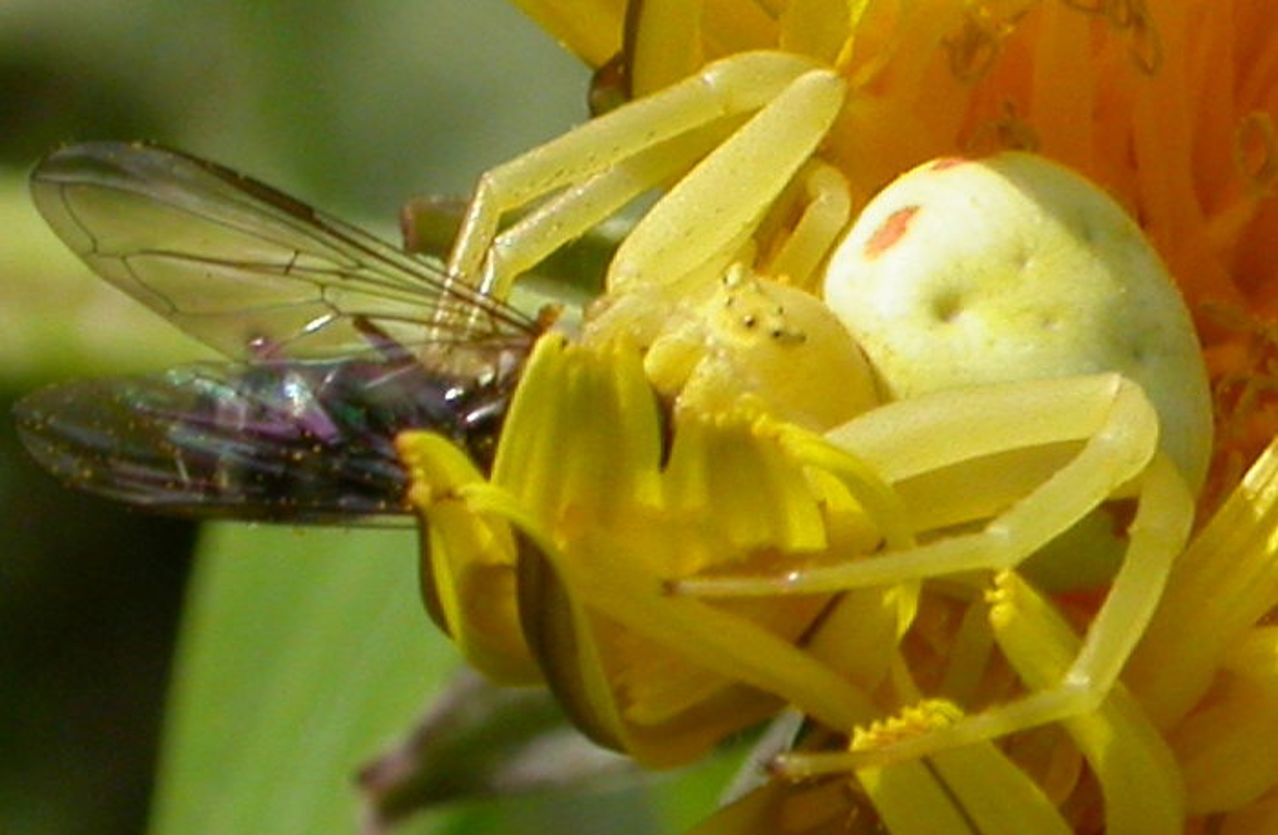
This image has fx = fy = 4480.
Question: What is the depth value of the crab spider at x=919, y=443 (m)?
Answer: Depth: 0.073 metres.

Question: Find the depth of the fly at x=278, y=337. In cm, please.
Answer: I'd estimate 7.6 centimetres.

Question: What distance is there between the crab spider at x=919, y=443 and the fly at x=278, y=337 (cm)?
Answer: They're about 1.1 centimetres apart.

